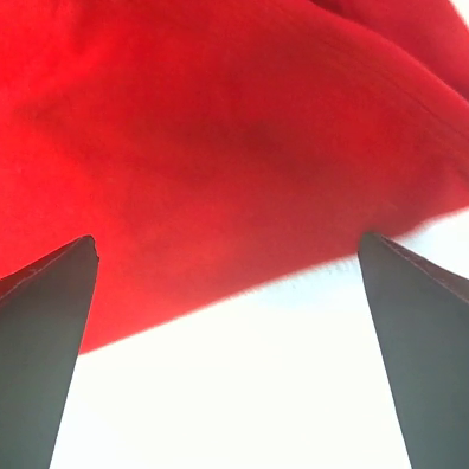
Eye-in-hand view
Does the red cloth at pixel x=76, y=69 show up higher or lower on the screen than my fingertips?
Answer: higher
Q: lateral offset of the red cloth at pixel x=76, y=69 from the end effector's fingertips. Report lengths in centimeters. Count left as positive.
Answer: +5.0
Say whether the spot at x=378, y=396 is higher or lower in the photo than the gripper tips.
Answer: lower
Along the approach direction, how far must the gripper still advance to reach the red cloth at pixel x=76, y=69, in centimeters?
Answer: 4.8
